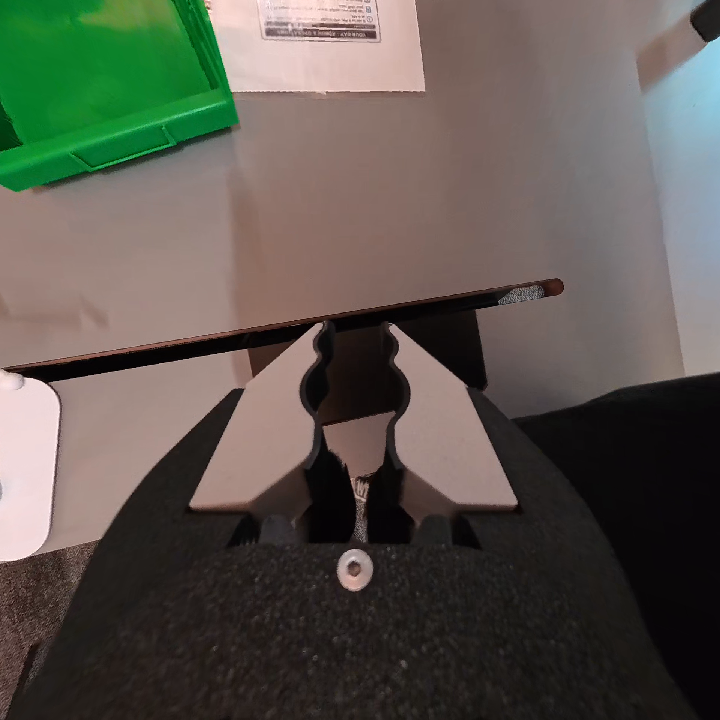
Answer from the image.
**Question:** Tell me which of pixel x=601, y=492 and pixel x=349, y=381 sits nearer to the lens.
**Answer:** pixel x=601, y=492

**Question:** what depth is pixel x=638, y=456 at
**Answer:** 19.1 centimetres

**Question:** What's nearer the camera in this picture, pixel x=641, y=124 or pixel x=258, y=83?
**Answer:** pixel x=258, y=83

